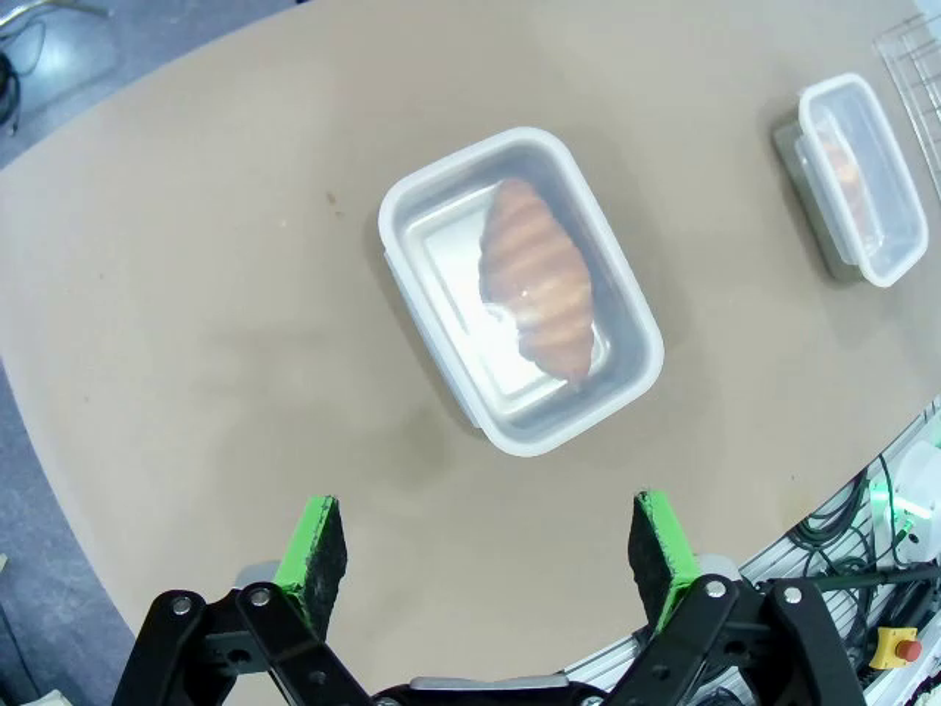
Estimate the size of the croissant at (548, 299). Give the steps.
Real size ≈ 12.2 cm
Edges: (488, 213), (590, 359)
Apparent size = sqrt((590 - 488)^2 + (359 - 213)^2) = 178 px
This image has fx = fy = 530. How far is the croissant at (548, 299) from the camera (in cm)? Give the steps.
Distance = focal length * real size / apparent size = 530 * 12.2 / 178 = 36.3 cm
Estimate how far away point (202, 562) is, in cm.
35.8
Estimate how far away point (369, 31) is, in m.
0.353
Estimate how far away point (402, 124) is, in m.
0.362
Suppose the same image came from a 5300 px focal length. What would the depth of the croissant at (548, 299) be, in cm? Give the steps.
Distance = focal length * real size / apparent size = 5300 * 12.2 / 178 = 363.3 cm
